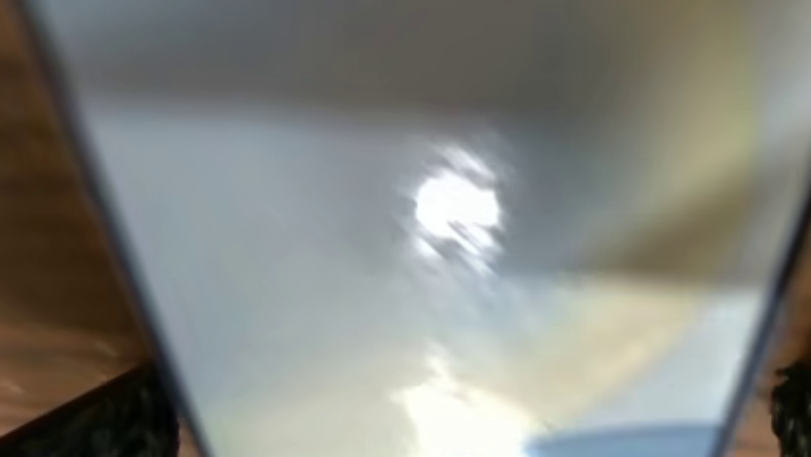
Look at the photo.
(1) The gripper tips — how far from the phone at column 455, row 52? (in cm) Number only.
Solution: 5.6
